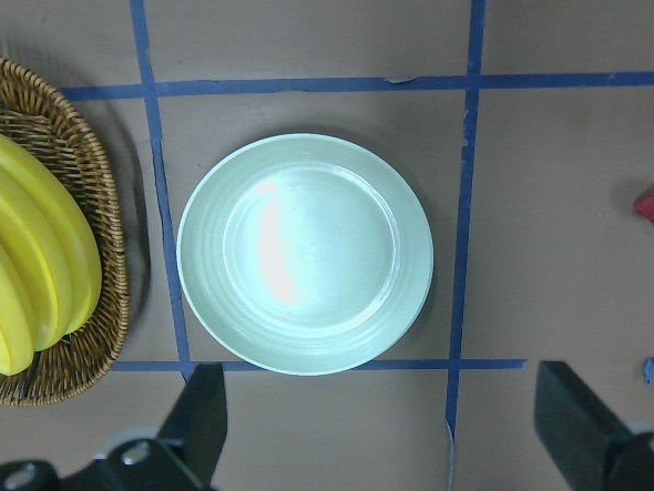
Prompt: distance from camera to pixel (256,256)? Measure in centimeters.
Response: 41.7

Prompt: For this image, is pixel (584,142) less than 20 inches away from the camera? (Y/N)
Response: Y

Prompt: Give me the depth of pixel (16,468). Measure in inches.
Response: 3.7

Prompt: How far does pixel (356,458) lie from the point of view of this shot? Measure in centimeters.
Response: 49.0

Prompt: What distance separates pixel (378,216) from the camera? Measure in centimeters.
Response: 40.1

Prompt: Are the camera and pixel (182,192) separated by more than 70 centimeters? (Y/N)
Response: N

